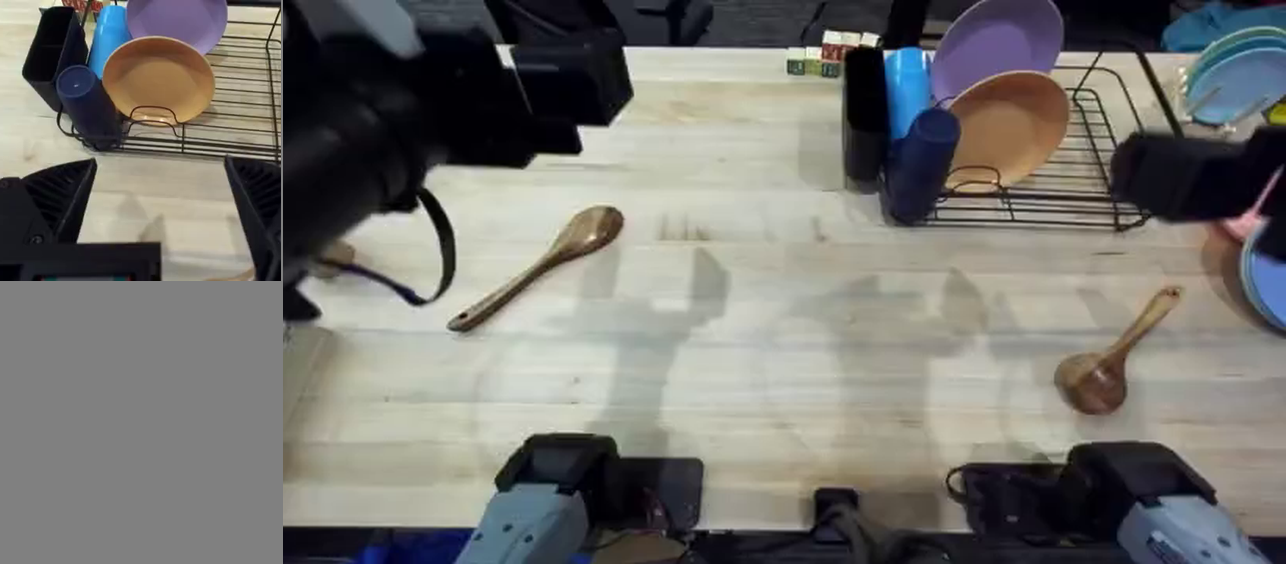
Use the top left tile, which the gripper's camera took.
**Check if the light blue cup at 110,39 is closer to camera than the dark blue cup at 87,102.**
No

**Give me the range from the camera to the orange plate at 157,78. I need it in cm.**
Close to 45.1 cm.

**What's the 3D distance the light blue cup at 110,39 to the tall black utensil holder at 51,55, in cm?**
10.3 cm

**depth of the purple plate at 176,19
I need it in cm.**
I'd estimate 51.0 cm.

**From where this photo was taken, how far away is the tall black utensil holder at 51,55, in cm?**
Somewhere near 47.3 cm.

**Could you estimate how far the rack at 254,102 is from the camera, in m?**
The depth is 0.530 m.

